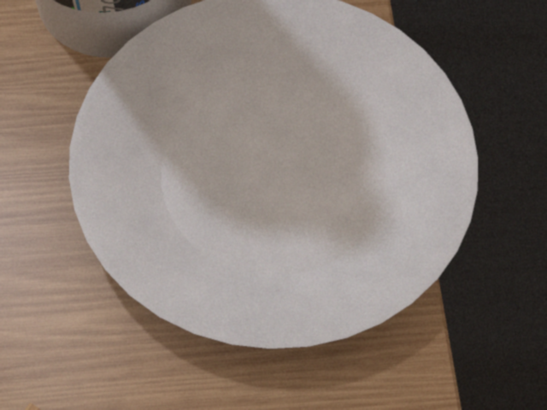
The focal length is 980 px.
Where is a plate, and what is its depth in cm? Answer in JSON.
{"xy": [273, 170], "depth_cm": 50.8}
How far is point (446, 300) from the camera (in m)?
1.384
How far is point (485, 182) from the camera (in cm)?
147.0
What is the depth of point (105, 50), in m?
0.536
